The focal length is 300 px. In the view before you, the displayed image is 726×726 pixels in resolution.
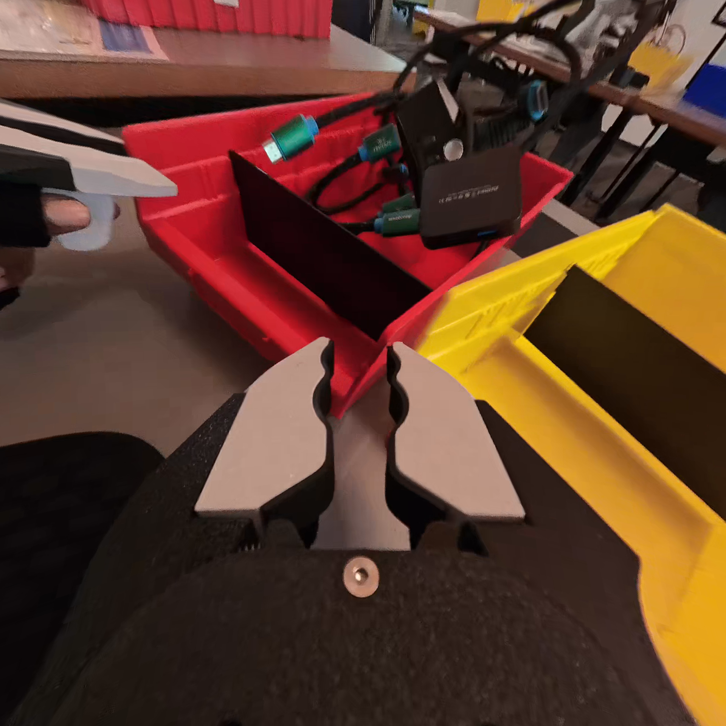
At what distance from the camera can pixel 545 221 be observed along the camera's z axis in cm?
44.4

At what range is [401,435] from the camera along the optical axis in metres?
0.081

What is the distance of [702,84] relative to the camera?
114.6 cm

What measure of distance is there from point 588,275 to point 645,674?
23.4 centimetres

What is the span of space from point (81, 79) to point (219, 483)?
54.0cm

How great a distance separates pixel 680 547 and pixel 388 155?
0.352 metres

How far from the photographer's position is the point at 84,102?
38.3 centimetres

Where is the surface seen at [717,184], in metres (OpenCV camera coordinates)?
(1.257, -0.632, 1.079)

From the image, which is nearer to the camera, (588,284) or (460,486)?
(460,486)

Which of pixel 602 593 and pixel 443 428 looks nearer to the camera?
pixel 602 593

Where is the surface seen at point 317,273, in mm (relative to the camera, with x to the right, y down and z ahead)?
(-36, -71, 241)

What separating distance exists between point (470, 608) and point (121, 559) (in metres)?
0.060

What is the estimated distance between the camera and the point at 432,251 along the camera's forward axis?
32.2 centimetres

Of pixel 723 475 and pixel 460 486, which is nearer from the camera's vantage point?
pixel 460 486

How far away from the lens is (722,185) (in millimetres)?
1069

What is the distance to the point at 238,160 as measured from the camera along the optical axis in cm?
22.5

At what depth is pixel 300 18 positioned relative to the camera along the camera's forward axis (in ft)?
1.828
